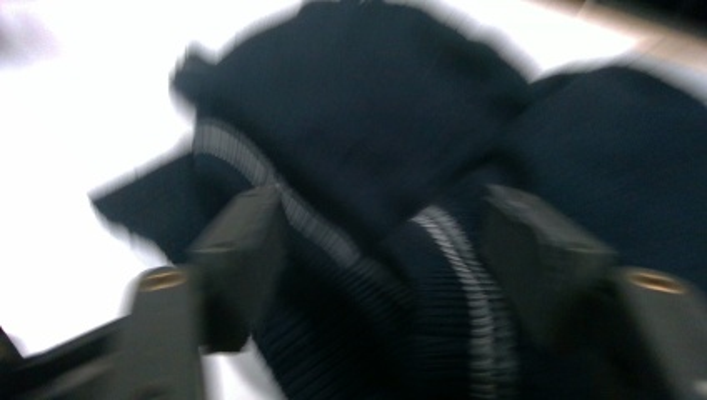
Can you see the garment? yep
